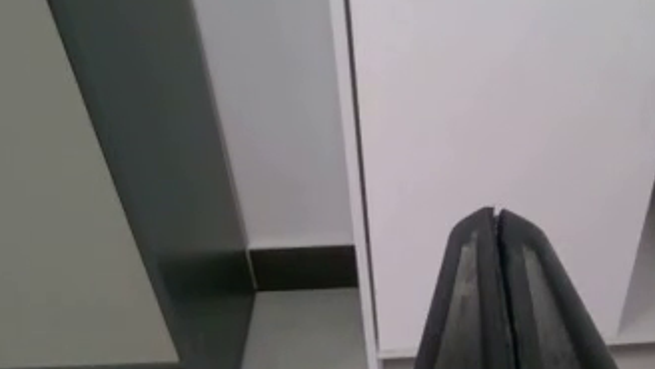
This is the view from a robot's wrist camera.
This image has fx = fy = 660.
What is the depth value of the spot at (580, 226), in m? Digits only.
0.371
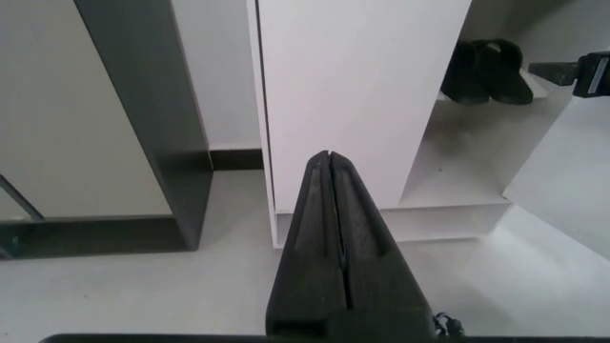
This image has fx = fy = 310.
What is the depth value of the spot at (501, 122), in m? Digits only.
0.438
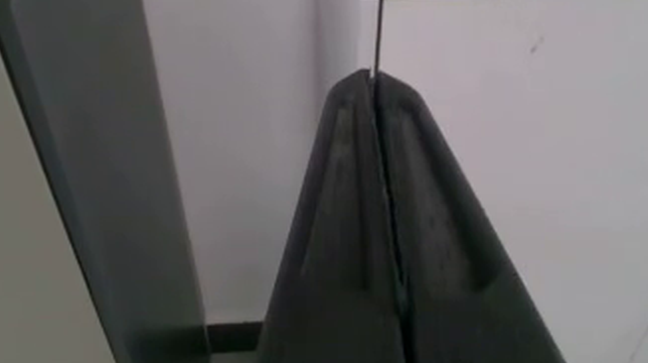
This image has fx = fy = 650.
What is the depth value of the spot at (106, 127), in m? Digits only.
0.320
